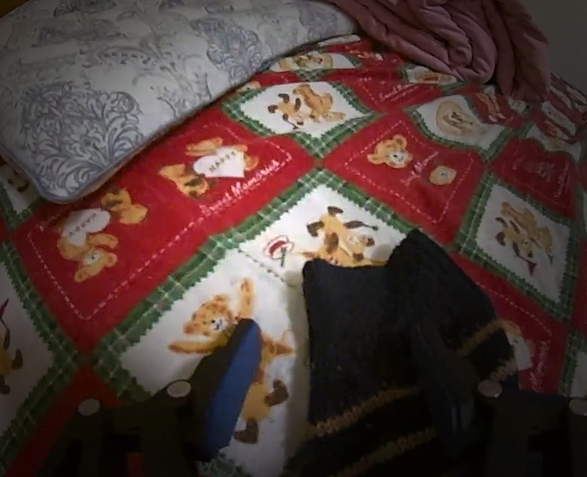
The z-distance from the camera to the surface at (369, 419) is 9.6 centimeters.
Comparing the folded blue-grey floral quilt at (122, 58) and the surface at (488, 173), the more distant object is the surface at (488, 173).
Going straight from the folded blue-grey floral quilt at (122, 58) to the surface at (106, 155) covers 7.1 centimeters.
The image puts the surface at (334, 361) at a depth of 11.0 centimeters.
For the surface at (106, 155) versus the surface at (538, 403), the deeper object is the surface at (106, 155).
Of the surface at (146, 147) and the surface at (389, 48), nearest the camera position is the surface at (146, 147).
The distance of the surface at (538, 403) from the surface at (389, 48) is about 39.8 centimeters.
